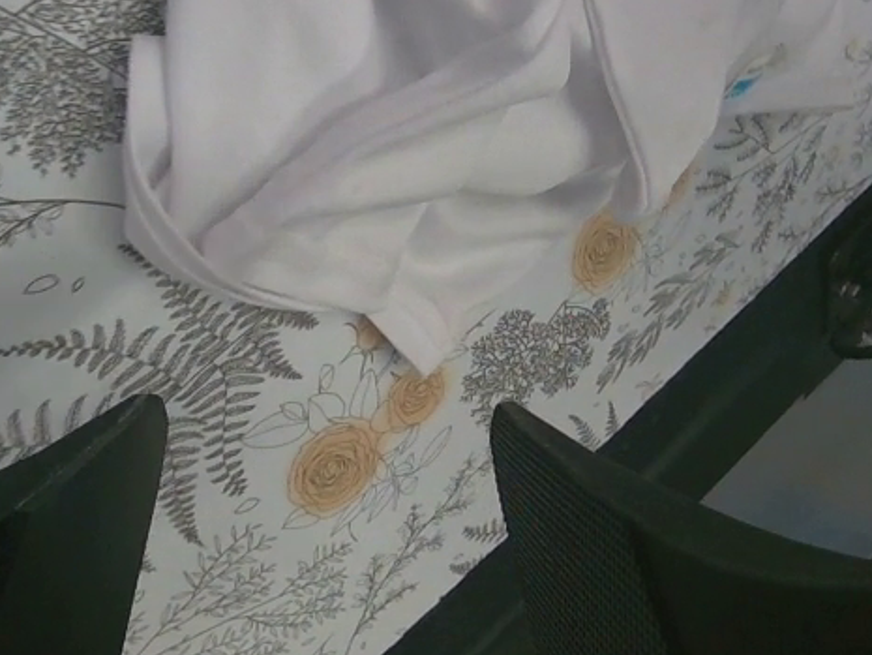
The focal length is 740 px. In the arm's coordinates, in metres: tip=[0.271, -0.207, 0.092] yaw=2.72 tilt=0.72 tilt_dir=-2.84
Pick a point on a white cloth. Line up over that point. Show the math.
White cloth: at (390, 94)
Spot straight below the gripper: (173, 291)
Gap right in the picture ≈ 0.042 m
Gap up in the picture ≈ 0.056 m
Picture right, in the arm's axes = (cos(yaw), sin(yaw)) = (cos(2.72), sin(2.72)) = (-0.912, 0.409)
Picture up, in the arm's axes = (-sin(yaw), cos(yaw)) = (-0.409, -0.912)
Move = gap right * picture right + gap up * picture up = 0.042 * (-0.912, 0.409) + 0.056 * (-0.409, -0.912) = (-0.061, -0.034) m
Goal = tip + move = (0.271, -0.207) + (-0.061, -0.034) = (0.210, -0.241) m
Distance to move = sqrt((-0.061)^2 + (-0.034)^2) = 0.070 m
Lined up before moving (within 0.02 m)? 0.070 >= 0.02, so no
